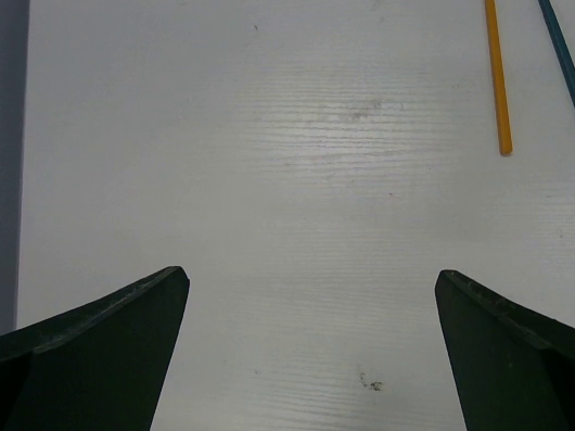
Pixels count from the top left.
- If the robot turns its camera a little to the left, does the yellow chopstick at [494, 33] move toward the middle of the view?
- no
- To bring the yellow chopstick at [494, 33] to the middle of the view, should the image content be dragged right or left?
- left
